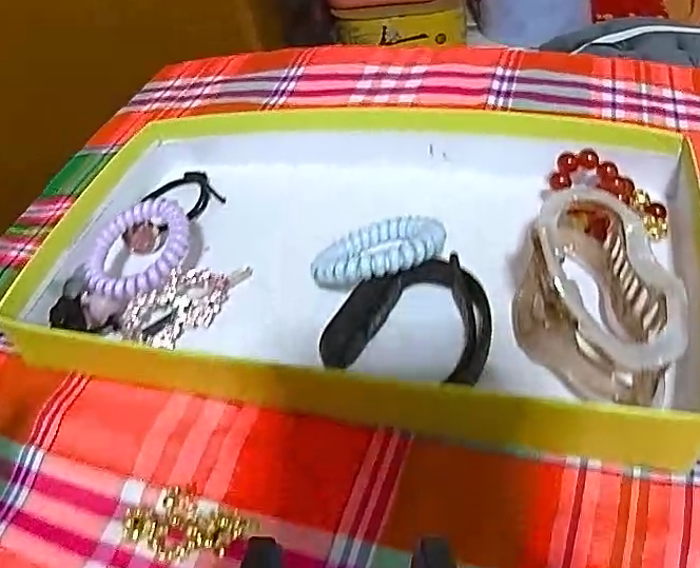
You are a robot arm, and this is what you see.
| camera proximity pixel (x=549, y=290) vs pixel (x=583, y=89) | Pixel (x=549, y=290). |
| camera proximity pixel (x=524, y=66) vs pixel (x=224, y=413) | Pixel (x=224, y=413). |
| camera proximity pixel (x=62, y=173) vs pixel (x=446, y=292) | Pixel (x=446, y=292). |
| camera range to pixel (x=316, y=242) | 29.0 centimetres. |
